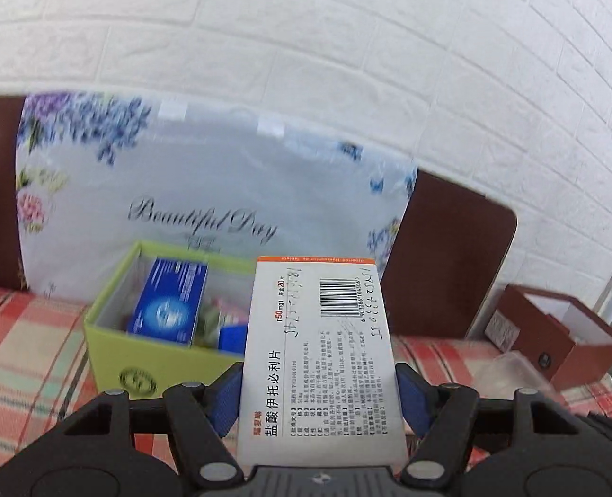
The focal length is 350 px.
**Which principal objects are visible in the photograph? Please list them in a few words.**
Medicine box, green bin, blue pack, brown box, gripper

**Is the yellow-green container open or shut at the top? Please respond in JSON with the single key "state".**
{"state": "open"}

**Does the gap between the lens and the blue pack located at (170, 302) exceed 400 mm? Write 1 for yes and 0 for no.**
0

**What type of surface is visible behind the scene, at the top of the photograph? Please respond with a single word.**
Wall

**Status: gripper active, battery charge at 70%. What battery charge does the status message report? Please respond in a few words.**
70% battery charge

